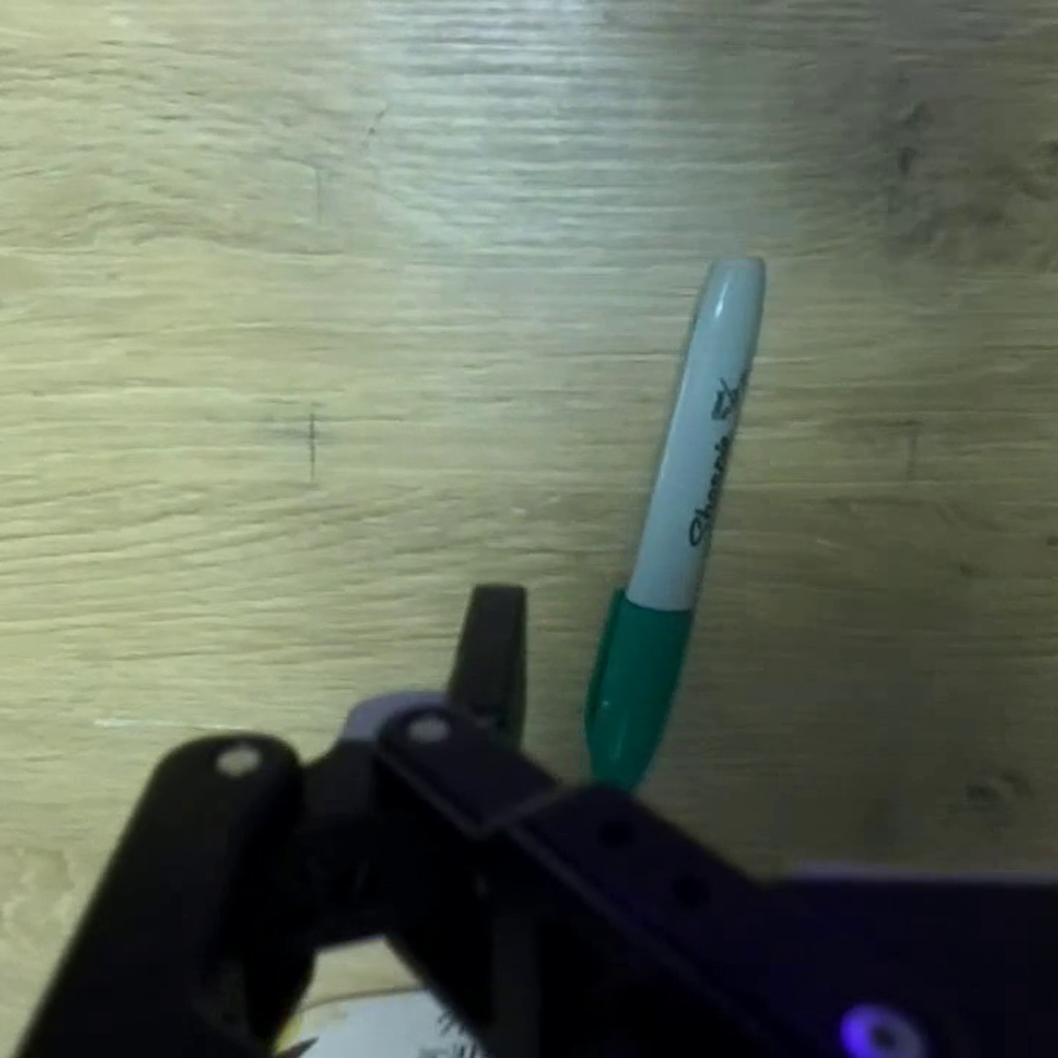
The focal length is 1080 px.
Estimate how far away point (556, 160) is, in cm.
26.3
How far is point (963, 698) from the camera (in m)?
0.287
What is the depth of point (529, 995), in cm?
10.0
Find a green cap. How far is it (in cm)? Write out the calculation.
Location: (644, 637)
Edges: (591, 681), (670, 704)
Span in pixels = sqrt((670 - 591)^2 + (704 - 681)^2) = 82 px
True span ≈ 2.1 cm
Distance = focal length * true span / span in pixels = 1080 * 2.1 / 82 = 27.7 cm
